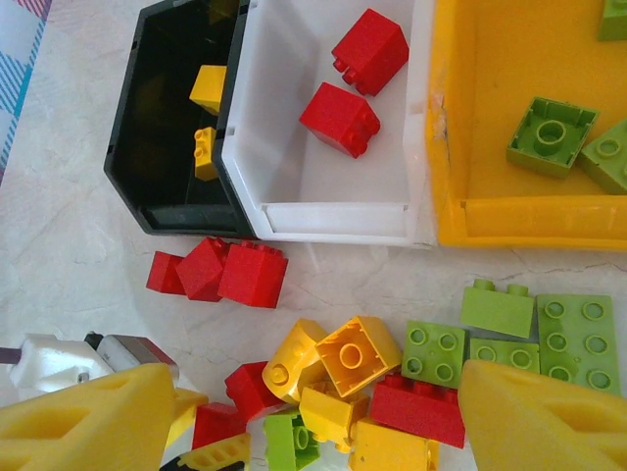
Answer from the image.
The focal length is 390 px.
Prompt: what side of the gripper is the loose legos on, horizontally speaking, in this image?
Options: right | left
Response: right

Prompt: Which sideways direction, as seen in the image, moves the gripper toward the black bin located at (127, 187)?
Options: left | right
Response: left

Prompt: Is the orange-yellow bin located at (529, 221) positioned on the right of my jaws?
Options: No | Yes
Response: Yes

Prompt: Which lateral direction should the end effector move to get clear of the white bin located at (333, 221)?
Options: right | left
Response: left

